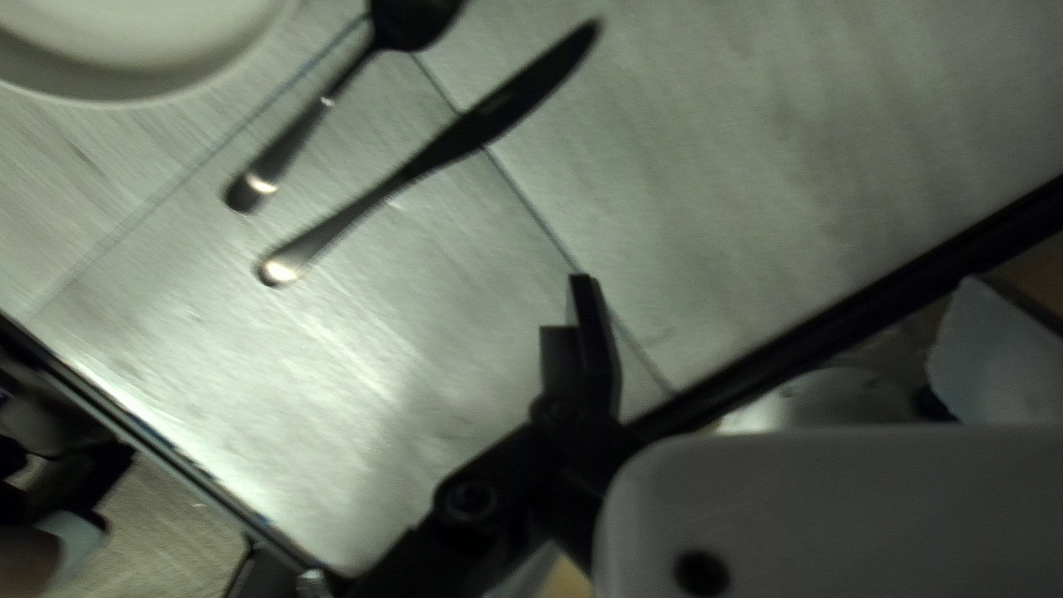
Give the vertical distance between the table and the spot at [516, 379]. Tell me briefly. Its height is 0 mm.
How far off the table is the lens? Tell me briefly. The camera is at 336 mm.
